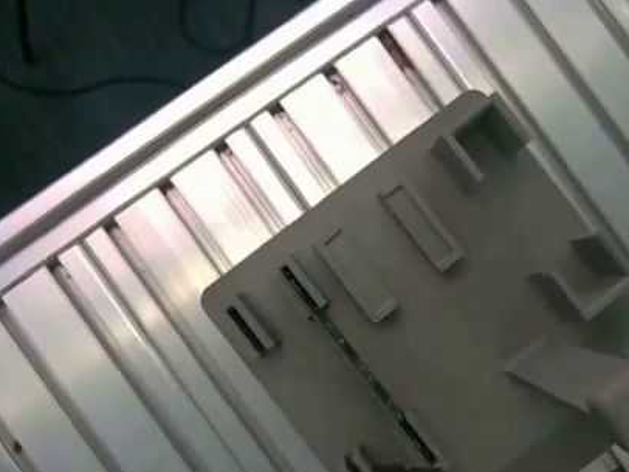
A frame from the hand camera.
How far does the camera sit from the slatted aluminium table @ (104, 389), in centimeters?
36.5

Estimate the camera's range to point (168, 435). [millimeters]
362

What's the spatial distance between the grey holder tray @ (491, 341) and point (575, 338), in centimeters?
4.9

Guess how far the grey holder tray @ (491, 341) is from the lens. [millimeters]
346

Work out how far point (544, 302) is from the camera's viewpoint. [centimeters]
34.4

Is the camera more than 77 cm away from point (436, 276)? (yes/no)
No.

